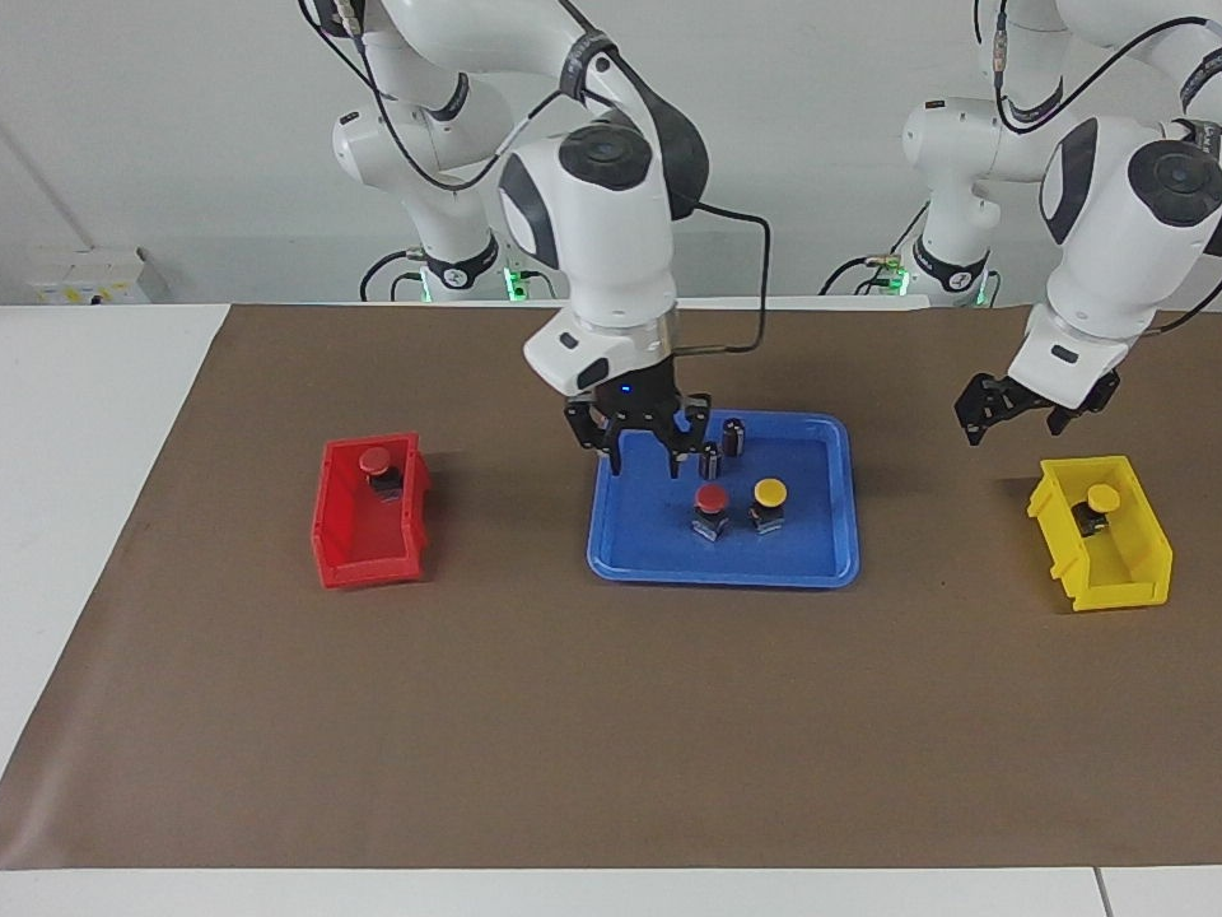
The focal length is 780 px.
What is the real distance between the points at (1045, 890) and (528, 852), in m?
0.515
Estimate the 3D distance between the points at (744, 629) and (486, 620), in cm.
30.6
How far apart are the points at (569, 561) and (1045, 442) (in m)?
0.676
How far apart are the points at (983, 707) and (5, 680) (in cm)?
109.9
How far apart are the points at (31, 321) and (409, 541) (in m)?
0.784
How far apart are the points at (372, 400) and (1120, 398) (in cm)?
108.5
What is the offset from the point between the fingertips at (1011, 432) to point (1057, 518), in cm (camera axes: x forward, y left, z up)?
13.6, -11.1, -10.4
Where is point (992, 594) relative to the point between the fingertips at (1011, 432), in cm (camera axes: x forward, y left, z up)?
12.0, -2.4, -19.5
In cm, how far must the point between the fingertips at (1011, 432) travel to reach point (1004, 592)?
23.1
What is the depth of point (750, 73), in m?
1.578
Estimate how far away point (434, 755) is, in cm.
84.1
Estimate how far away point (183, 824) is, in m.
0.795
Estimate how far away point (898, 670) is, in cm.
90.4
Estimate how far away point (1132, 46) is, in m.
0.726
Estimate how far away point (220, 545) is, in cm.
97.7
